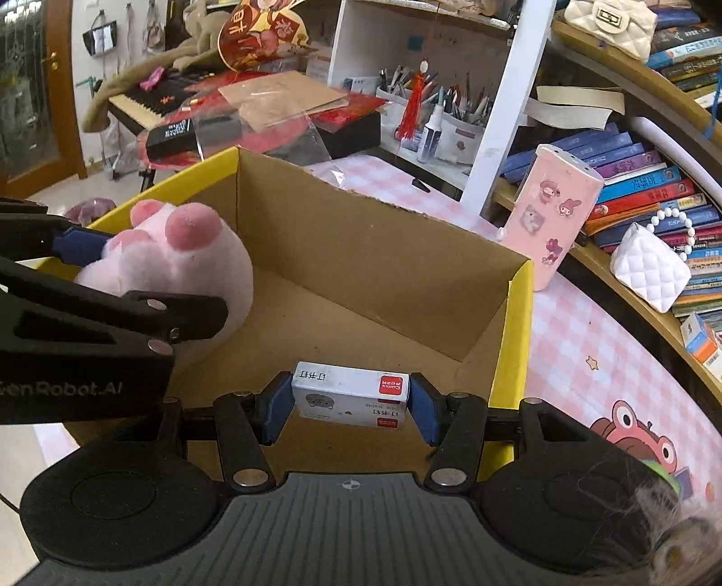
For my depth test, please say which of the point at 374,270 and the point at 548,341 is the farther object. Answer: It would be the point at 548,341.
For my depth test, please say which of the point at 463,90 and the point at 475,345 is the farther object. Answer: It would be the point at 463,90.
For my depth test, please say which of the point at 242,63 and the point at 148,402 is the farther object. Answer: It would be the point at 242,63.
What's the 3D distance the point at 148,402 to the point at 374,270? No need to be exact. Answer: Best guess: 20 centimeters.
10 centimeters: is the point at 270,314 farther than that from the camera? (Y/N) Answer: Y
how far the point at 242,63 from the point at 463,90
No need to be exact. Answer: It's about 53 centimeters.
